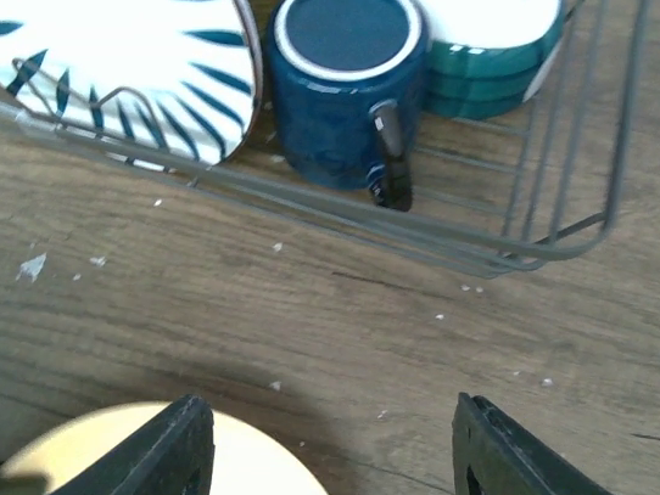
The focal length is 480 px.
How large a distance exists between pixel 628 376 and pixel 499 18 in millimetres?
216

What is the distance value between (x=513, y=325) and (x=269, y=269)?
0.152m

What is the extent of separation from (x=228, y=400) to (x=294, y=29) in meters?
0.203

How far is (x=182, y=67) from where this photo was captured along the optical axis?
0.249 meters

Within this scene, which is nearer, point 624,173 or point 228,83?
point 228,83

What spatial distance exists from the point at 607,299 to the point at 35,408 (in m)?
0.347

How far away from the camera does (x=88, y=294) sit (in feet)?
0.974

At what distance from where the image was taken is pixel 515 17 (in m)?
0.265

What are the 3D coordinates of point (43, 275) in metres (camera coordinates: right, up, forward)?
(-0.185, -0.018, 0.302)

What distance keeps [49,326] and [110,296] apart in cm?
4.0

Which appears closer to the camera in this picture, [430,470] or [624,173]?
[430,470]

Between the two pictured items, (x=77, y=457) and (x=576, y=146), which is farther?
(x=576, y=146)

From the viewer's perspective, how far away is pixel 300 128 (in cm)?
24.8

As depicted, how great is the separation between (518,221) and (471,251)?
0.127 ft

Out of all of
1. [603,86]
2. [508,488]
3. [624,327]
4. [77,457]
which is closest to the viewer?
[508,488]

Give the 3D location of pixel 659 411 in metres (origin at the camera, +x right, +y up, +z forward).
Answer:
(0.185, -0.092, 0.264)

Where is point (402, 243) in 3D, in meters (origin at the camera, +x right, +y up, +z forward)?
(0.046, 0.002, 0.305)

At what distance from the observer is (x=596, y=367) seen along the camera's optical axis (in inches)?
10.77

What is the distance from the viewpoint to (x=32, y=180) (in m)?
0.327

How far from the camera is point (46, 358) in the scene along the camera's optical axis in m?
0.283

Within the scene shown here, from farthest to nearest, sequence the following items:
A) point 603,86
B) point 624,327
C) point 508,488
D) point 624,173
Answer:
point 603,86 > point 624,173 > point 624,327 > point 508,488

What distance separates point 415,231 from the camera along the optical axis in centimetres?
30.3

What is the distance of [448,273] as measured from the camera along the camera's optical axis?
0.296 metres
